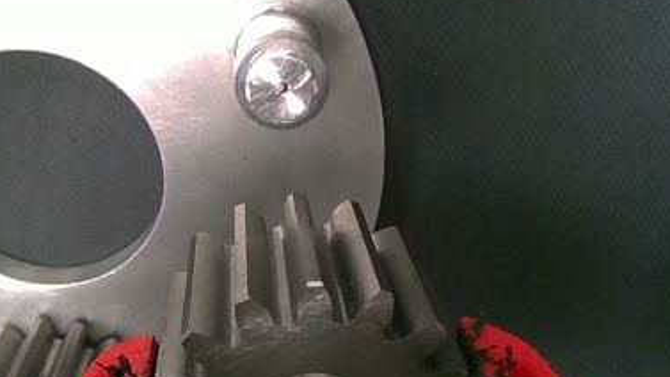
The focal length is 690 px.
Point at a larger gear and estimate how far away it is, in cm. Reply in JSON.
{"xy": [306, 352], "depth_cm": 8.2}
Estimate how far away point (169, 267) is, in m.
0.145
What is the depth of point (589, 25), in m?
0.131
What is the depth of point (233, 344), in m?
0.081
